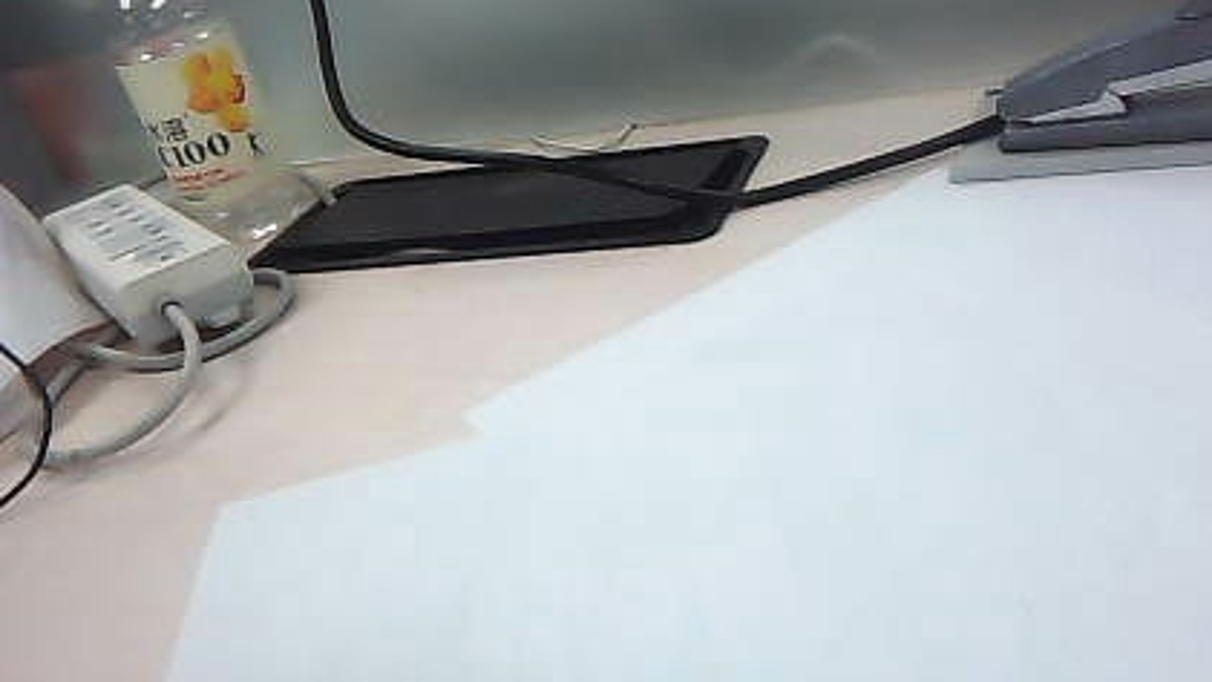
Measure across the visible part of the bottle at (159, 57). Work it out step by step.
True size ≈ 6.3 cm
Opposite edges: (120, 76), (229, 24)
Size in the image = √((229 - 120)² + (76 - 24)²) = 121 px
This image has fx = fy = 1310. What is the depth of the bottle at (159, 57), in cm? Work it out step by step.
Depth = focal length · true size / size in the image = 1310 · 6.3 / 121 = 68.2 cm
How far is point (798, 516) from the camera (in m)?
0.392
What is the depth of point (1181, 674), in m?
0.306
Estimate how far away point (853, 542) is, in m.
0.375
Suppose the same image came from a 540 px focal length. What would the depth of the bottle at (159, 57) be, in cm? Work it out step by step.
Depth = focal length · true size / size in the image = 540 · 6.3 / 121 = 28.1 cm
